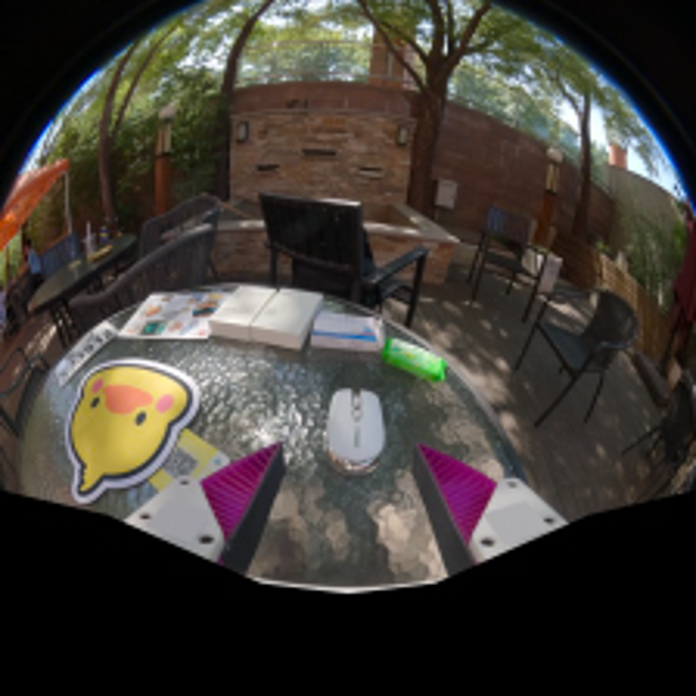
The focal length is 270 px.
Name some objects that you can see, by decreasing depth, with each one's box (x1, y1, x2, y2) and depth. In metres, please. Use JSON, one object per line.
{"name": "black patio chair", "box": [466, 205, 547, 320], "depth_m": 3.569}
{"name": "white box", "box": [435, 180, 457, 208], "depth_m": 3.569}
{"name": "black patio chair", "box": [258, 193, 429, 326], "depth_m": 0.843}
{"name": "black patio chair", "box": [68, 224, 214, 336], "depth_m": 0.676}
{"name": "sticker sheet", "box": [118, 292, 230, 339], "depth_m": 0.417}
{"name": "white box", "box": [311, 311, 385, 351], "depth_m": 0.398}
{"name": "white box", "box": [252, 289, 323, 348], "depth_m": 0.395}
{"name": "white box", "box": [208, 286, 277, 342], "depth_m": 0.380}
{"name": "green plastic package", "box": [382, 339, 447, 382], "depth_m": 0.369}
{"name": "white computer mouse", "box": [326, 388, 385, 472], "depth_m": 0.256}
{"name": "black outdoor table", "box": [19, 336, 525, 590], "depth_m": 0.195}
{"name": "white box", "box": [469, 478, 566, 562], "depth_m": 0.068}

